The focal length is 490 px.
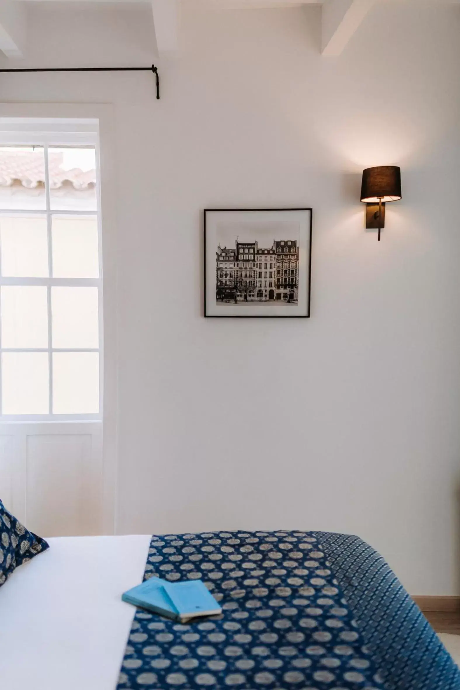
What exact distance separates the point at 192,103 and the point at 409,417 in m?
1.90

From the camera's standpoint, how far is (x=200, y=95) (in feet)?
7.81

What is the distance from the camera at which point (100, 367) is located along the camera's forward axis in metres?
2.61

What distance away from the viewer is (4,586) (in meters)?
1.38

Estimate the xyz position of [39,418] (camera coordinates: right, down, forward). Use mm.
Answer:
(-1013, 389, 2602)

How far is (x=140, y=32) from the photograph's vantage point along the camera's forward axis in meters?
2.36

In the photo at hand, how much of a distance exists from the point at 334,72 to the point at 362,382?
1522mm

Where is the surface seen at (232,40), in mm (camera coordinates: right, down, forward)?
(13, -1464, 2355)

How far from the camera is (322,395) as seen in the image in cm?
247

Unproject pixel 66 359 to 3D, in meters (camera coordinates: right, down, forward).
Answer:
(-0.87, 0.08, 2.60)

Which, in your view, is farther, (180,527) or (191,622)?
(180,527)

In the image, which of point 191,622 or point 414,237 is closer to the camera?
point 191,622

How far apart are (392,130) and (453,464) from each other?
1703 millimetres

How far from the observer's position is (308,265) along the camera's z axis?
244 centimetres

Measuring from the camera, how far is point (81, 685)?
101 centimetres

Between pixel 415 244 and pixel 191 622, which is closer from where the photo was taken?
pixel 191 622

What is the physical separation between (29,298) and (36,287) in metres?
0.07

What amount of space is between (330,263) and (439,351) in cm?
71

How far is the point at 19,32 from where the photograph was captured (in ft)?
7.50

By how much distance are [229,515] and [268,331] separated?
954mm

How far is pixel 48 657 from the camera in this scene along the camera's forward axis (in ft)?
3.59
